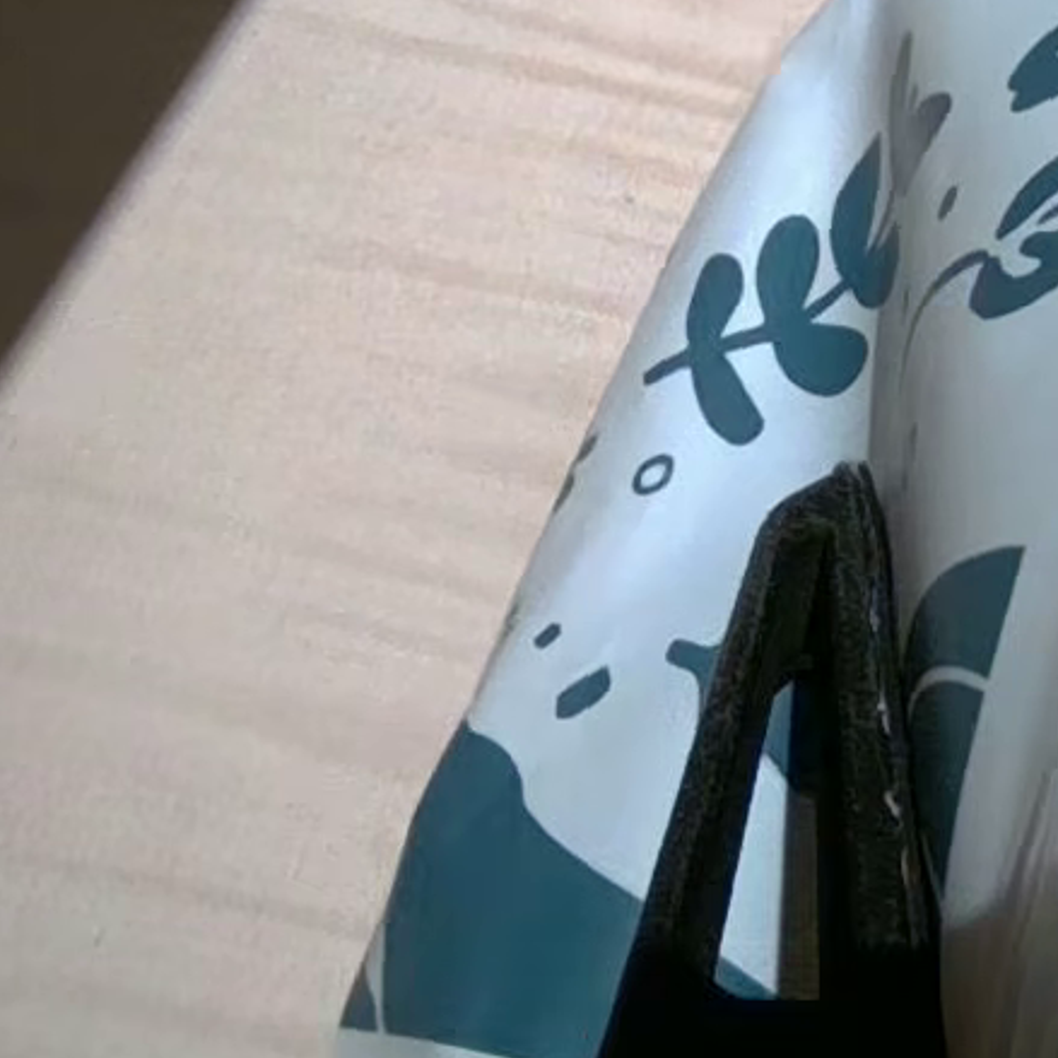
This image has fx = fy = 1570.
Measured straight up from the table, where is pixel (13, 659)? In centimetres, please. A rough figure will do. 0 centimetres
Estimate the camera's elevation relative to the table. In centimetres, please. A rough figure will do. 19 centimetres
